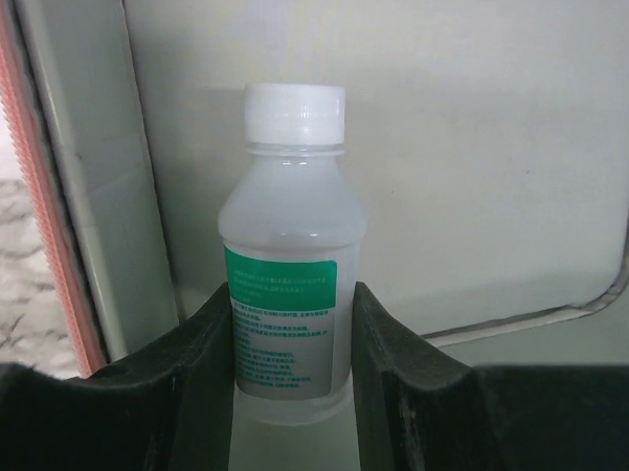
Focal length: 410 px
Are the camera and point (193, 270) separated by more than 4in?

Yes.

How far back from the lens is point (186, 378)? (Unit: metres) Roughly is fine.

Its depth is about 0.07m.

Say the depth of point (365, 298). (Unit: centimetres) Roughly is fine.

Around 12cm.

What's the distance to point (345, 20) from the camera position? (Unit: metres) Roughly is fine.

Its depth is about 0.16m.

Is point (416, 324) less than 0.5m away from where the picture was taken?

Yes.

